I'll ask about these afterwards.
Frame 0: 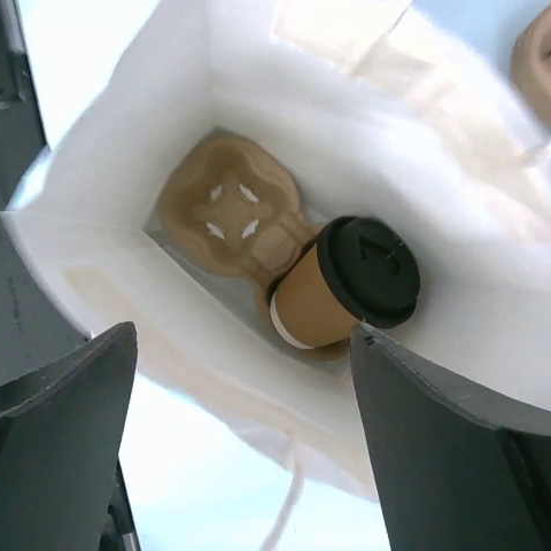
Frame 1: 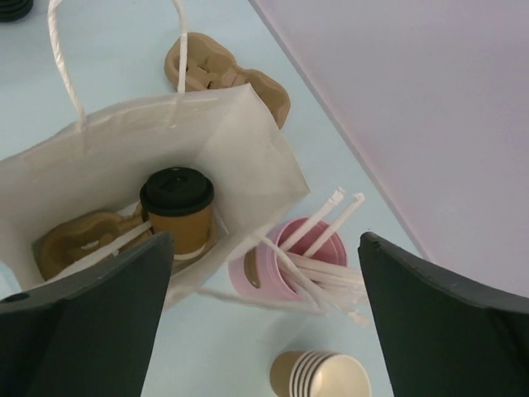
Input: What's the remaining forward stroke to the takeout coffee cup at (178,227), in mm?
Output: 138 mm from the fingertips.
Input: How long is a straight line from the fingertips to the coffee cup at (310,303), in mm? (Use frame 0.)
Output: It measures 200 mm.
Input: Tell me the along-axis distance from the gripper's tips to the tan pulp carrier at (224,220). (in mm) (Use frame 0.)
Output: 219 mm ahead.
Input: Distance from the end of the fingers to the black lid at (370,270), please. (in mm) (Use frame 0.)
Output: 196 mm.
